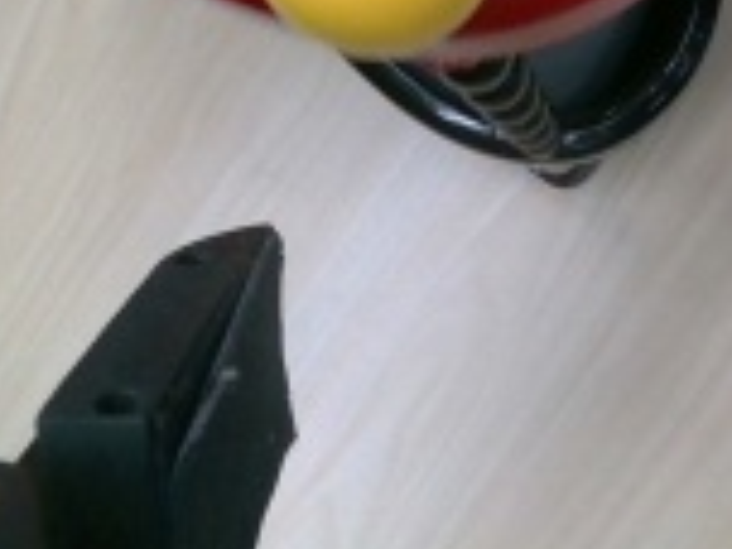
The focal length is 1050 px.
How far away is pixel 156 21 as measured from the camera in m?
0.494

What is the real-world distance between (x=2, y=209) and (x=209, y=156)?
106 millimetres

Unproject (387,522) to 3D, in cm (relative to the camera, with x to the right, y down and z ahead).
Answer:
(1.1, 11.2, 47.9)

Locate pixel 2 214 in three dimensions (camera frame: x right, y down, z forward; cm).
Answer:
(-17.2, -2.9, 51.5)

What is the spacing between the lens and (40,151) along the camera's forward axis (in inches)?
20.05

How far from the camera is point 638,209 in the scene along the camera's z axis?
1.466ft

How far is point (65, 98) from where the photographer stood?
0.505 meters

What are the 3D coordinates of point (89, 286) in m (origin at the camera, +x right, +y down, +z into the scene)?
(-0.129, 0.005, 0.507)

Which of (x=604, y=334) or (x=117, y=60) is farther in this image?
(x=117, y=60)

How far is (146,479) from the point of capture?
7.1 cm

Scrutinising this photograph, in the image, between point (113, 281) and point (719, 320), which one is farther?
point (113, 281)

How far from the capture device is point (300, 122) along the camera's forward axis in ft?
1.575

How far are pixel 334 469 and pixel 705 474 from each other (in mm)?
165

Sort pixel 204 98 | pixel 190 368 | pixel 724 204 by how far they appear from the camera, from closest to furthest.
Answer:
1. pixel 190 368
2. pixel 724 204
3. pixel 204 98

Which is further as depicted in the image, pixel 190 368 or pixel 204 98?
pixel 204 98

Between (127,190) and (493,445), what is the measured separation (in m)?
0.207

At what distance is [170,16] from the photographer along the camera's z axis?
19.37 inches

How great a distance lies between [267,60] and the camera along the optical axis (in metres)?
0.482

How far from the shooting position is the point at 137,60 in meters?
0.497

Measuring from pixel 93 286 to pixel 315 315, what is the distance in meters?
0.108

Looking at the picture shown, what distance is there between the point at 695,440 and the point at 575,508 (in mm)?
61

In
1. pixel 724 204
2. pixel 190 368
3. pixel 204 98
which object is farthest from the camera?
pixel 204 98

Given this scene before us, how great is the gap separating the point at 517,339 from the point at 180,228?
164mm
